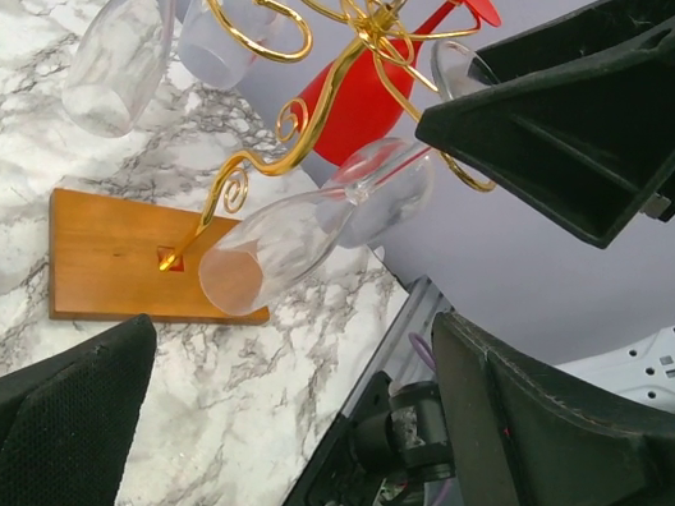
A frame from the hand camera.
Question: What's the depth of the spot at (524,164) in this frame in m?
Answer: 0.184 meters

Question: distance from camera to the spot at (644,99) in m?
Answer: 0.156 meters

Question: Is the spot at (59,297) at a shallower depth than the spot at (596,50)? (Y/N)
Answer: N

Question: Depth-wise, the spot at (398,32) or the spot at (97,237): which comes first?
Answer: The spot at (398,32)

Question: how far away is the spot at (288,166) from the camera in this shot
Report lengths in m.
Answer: 0.342 meters

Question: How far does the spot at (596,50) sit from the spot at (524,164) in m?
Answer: 0.083 meters

